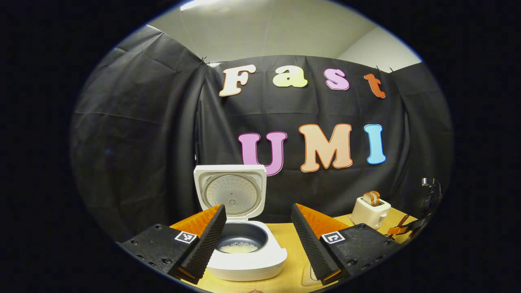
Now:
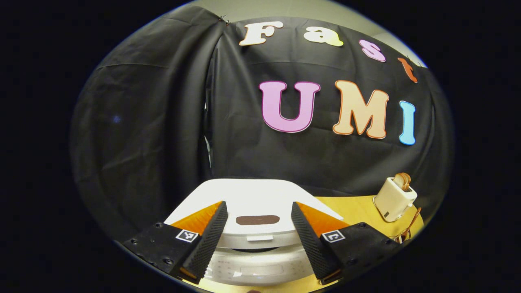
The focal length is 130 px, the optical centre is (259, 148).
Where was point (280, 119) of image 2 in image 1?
[257, 166]
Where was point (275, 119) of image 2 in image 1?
[254, 166]
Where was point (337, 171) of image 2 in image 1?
[313, 201]
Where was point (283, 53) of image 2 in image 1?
[256, 104]
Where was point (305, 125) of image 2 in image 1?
[277, 169]
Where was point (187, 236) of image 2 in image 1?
on the gripper
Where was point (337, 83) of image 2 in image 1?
[300, 128]
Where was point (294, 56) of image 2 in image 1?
[264, 106]
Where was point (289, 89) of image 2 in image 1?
[262, 140]
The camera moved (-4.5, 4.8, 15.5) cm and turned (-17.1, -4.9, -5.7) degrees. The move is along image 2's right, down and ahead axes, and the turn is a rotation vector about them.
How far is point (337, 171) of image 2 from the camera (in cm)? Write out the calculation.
Same point in image 1: (313, 201)
Lens distortion: too large to triangulate
Depth ~ 58.1 cm
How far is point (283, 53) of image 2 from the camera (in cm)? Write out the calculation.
Same point in image 1: (256, 104)
Lens distortion: too large to triangulate
Depth ~ 49.3 cm
